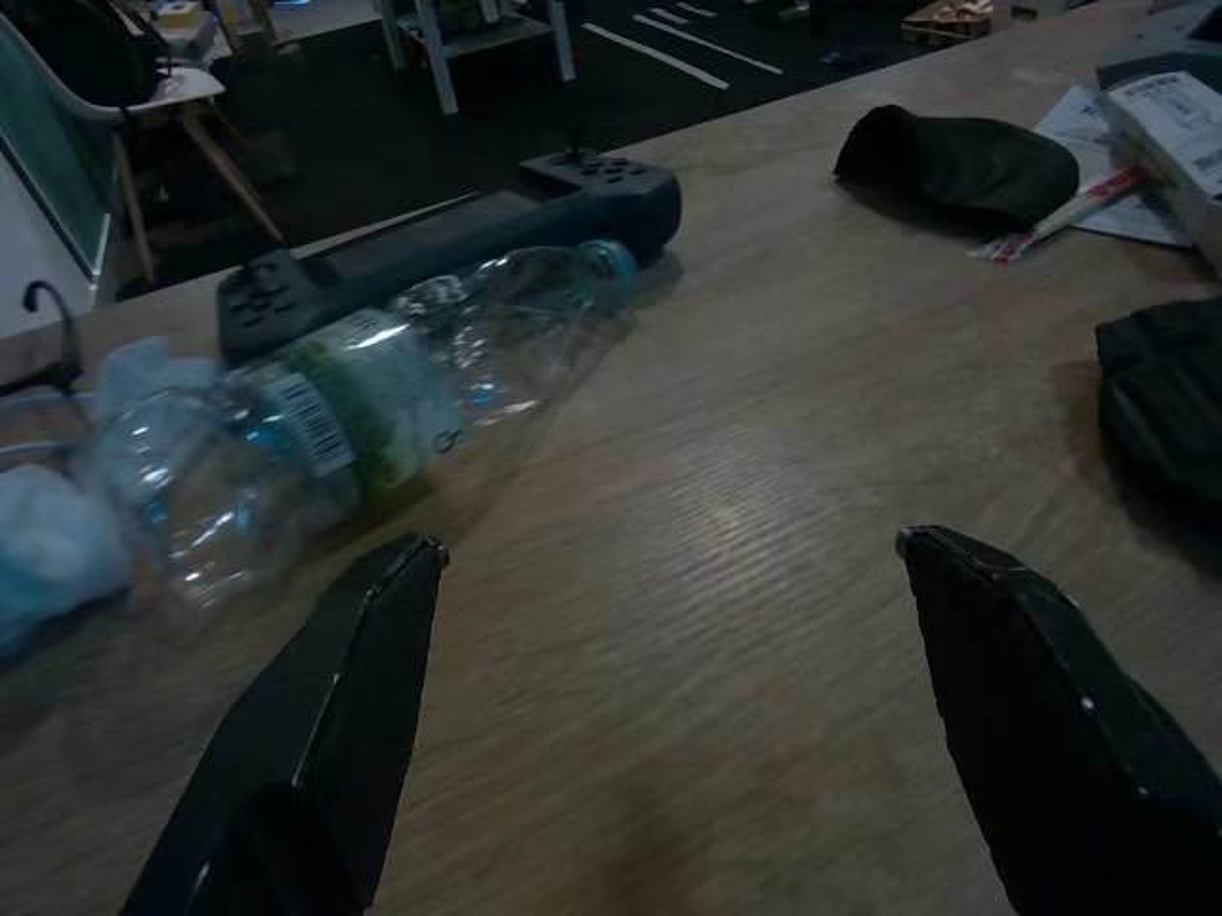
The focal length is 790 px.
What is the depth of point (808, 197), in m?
0.405
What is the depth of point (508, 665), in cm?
21.3
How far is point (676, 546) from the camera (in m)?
0.238
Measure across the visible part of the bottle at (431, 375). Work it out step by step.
Actual span ≈ 20.7 cm
Endpoints: (126, 529), (635, 274)
Apparent span = √((635 − 126)² + (529 − 274)²) = 569 px
